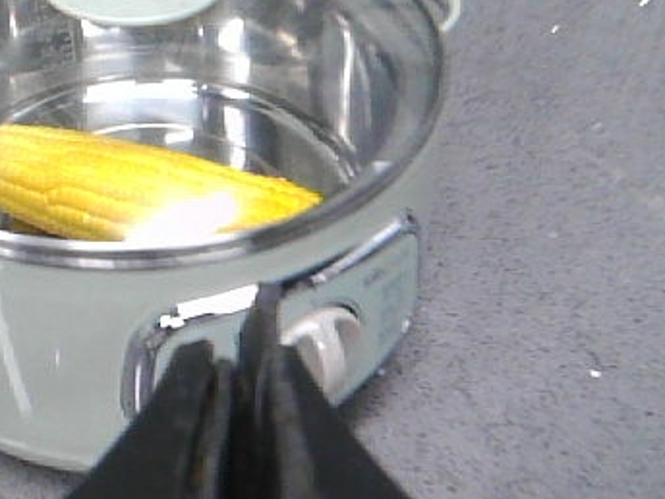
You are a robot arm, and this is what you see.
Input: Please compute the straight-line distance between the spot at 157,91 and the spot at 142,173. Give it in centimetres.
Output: 11.6cm.
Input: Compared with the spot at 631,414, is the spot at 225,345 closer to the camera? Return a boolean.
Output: True
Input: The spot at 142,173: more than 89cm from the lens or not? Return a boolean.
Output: False
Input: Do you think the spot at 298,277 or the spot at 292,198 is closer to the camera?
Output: The spot at 298,277.
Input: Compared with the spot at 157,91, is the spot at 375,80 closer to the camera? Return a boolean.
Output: True
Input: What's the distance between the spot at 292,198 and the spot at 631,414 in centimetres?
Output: 18.2cm.
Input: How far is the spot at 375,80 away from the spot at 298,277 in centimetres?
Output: 12.1cm.
